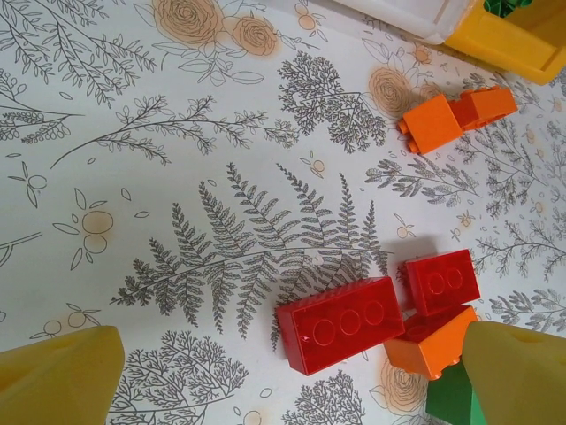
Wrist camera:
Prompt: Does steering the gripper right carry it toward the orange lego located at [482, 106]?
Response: Yep

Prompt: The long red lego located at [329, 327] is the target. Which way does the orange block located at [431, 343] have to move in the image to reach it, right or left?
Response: Left

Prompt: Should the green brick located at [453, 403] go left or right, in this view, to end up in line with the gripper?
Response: Left

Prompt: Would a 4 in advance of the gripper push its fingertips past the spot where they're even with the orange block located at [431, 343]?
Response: Yep

